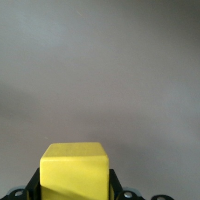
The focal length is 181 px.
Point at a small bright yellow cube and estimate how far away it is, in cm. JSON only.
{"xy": [74, 181], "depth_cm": 13.6}
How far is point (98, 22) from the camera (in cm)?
33.7
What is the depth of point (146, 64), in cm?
34.8
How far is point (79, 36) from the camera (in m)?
0.343
